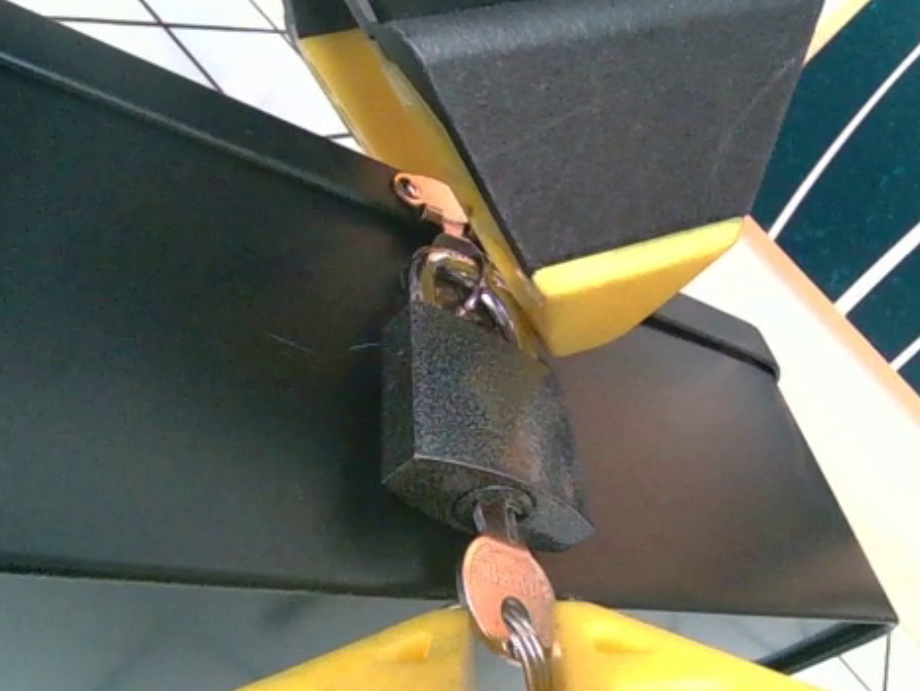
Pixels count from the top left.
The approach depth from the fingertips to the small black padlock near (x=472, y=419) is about 2.4 cm.
